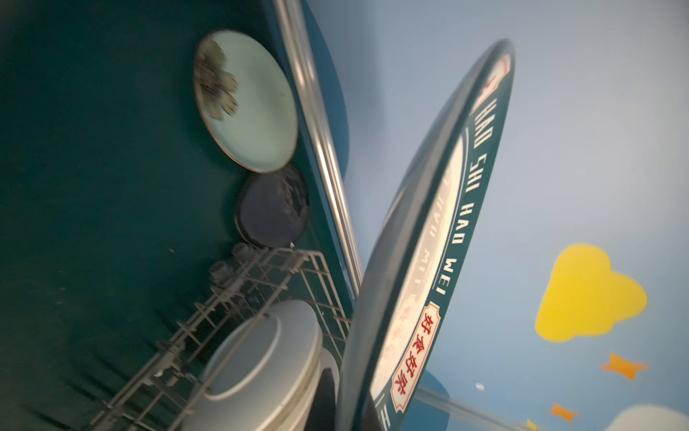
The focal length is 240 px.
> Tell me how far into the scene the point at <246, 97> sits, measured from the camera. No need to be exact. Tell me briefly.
Approximately 40 centimeters.
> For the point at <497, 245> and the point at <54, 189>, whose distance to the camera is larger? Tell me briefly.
The point at <497, 245>, it's more distant.
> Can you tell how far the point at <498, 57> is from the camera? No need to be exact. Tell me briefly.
Maybe 9 centimeters.
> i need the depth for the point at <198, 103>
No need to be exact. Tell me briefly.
I'd estimate 33 centimeters.
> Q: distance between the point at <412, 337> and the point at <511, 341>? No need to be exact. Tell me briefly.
58 centimeters or so.
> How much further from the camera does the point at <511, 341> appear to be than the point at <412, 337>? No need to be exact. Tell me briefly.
Something like 42 centimeters.
